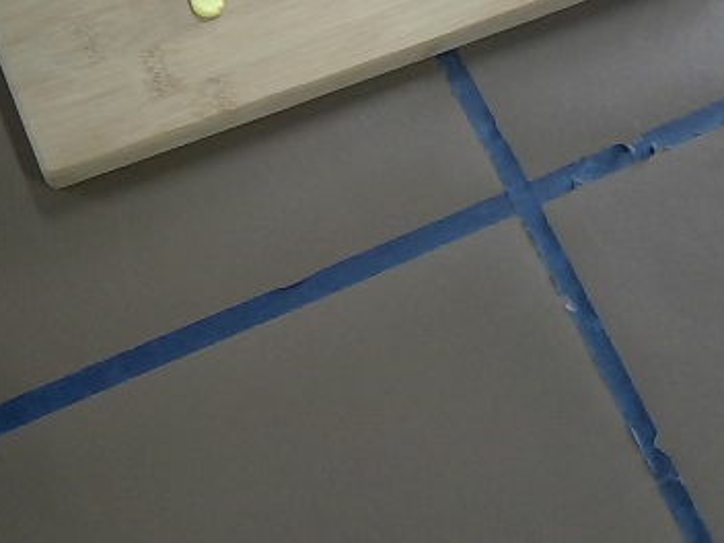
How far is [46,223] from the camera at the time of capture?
34.6 centimetres

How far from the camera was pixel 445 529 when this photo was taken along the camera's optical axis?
0.346 metres

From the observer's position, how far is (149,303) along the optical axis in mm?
346

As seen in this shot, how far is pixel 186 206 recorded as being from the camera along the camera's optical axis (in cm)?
35.5

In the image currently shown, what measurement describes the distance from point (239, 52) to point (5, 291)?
0.401ft

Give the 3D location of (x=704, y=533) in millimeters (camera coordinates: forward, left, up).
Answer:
(361, -124, -95)

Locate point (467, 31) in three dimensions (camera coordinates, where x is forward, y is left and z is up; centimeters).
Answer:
(37.5, -4.2, 9.5)

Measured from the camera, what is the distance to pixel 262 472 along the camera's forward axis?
34.1 centimetres

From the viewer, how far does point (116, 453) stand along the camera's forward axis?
33.4 cm

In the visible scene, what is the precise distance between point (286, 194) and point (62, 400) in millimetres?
110

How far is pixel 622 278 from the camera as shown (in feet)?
1.238

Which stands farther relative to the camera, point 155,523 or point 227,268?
point 227,268

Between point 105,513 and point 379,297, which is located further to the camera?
point 379,297

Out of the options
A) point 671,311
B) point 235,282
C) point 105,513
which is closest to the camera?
point 105,513

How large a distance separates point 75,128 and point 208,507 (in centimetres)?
14.2

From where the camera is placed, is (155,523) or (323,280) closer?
(155,523)

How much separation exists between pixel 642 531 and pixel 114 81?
0.252 meters

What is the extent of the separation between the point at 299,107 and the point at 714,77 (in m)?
0.176

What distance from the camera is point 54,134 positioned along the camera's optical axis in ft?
1.106

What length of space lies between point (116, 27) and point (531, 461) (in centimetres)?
22.2

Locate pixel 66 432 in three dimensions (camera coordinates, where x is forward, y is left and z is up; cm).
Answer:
(33.2, 10.2, -5.6)

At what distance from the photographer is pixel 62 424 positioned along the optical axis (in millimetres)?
333

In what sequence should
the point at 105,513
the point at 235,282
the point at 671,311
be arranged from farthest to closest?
1. the point at 671,311
2. the point at 235,282
3. the point at 105,513
